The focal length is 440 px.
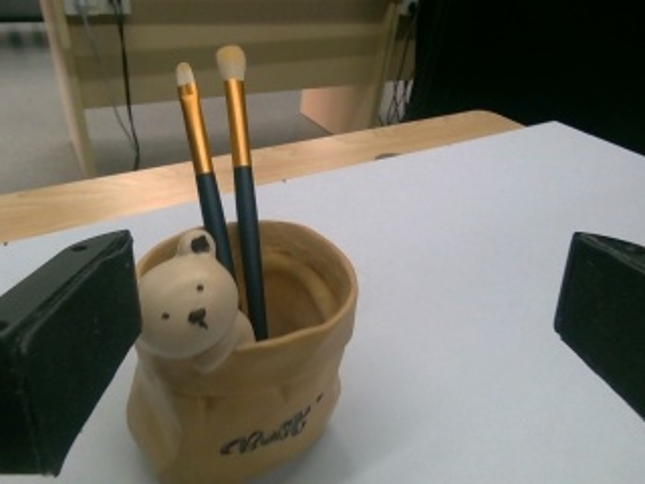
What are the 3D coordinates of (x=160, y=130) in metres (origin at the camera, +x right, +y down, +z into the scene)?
(-0.762, -0.525, 2.003)

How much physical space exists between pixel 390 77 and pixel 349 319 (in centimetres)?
178.0

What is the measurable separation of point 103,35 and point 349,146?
1097mm

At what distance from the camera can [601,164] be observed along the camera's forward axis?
0.459 m

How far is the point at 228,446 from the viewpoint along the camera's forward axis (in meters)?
0.142

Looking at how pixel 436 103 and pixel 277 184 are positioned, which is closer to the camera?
pixel 277 184

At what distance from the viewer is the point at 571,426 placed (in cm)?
20.5

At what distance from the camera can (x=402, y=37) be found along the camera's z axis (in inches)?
66.56

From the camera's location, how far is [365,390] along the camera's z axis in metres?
0.206

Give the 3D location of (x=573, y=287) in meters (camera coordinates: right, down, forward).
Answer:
(0.052, 0.009, 0.094)

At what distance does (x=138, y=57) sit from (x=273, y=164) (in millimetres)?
1129

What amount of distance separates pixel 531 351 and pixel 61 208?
334mm

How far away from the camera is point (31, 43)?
118.53 inches

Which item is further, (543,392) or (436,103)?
(436,103)

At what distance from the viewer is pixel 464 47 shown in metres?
1.301

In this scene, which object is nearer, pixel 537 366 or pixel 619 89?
pixel 537 366

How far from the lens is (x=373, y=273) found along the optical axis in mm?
276
